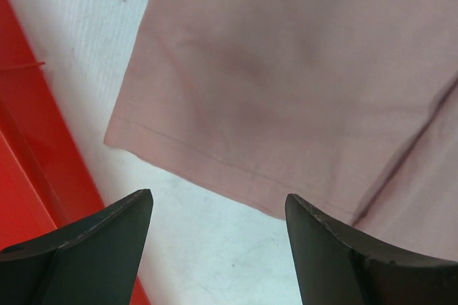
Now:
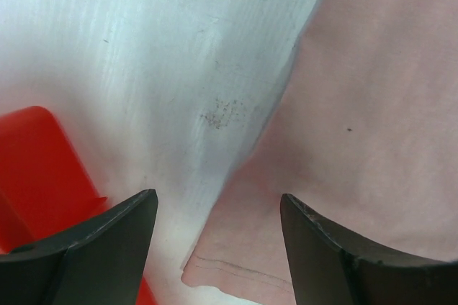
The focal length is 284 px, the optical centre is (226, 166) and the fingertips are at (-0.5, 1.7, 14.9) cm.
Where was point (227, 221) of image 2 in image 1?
[138, 83]
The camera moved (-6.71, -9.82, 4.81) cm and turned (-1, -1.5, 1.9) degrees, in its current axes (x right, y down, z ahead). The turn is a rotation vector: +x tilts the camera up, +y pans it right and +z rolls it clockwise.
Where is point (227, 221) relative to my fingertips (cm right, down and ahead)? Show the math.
In image 1: (138, 83)
Lens distortion: small
Corrected for the turn = (138, 83) rotated by (1, 1.5, -1.9) degrees = (143, 81)
Disparity in y = 81 - 221 = -140 px
Pixels from centre = 81 - 166 = -85 px
Depth = (focal length * move down - pixels from centre * move ahead) / disparity = (284 * (-9.82) - (-85) * 4.81) / (-140) = (-2788.88 - (-408.85)) / (-140) = -2380.03 / (-140) = 17.0 cm
Right of the camera = (x - centre x) * depth / focal length = (227 - 226) * 17.0 / 284 = 0.1 cm
Down from the camera = (y - centre y) * depth / focal length = (221 - 166) * 17.0 / 284 = 3.3 cm
Offset = (right, down, depth) - fingertips = (0.1, 3.3, 17.0) - (-0.5, 1.7, 14.9) = (0.6, 1.6, 2.1) cm
Would closing now pinch that exact spot? no
